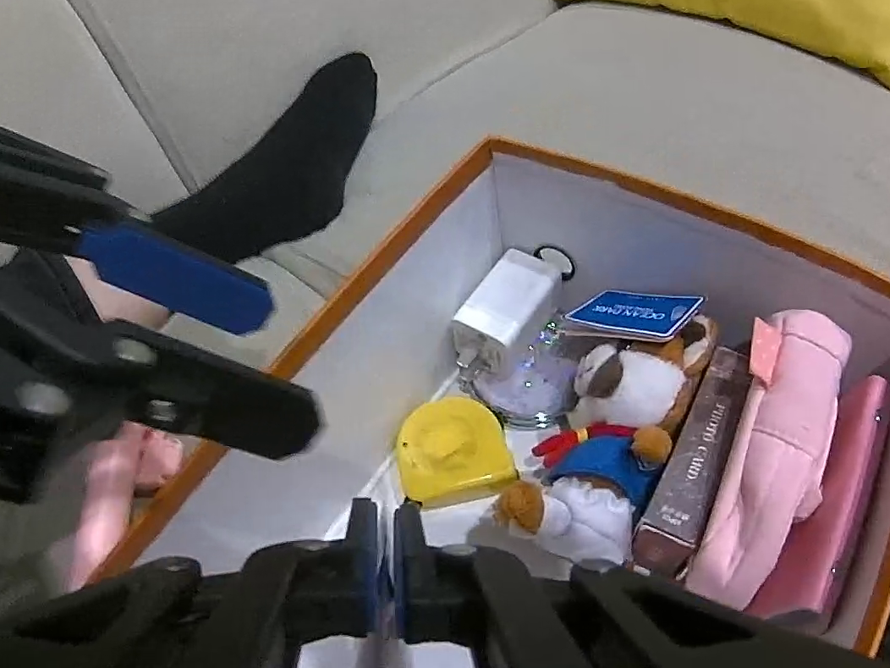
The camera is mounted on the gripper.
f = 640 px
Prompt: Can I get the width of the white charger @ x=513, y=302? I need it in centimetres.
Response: Just about 3.7 centimetres.

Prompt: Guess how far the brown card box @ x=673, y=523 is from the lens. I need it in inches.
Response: It's roughly 8.8 inches from the lens.

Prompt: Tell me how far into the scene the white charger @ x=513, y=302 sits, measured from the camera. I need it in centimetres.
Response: The camera is 30.4 centimetres from the white charger @ x=513, y=302.

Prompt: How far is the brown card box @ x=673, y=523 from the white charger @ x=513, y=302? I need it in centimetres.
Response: It's about 13.1 centimetres.

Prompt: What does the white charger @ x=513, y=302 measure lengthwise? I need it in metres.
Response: Roughly 0.067 metres.

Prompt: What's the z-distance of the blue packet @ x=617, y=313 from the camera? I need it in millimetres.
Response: 273 millimetres.

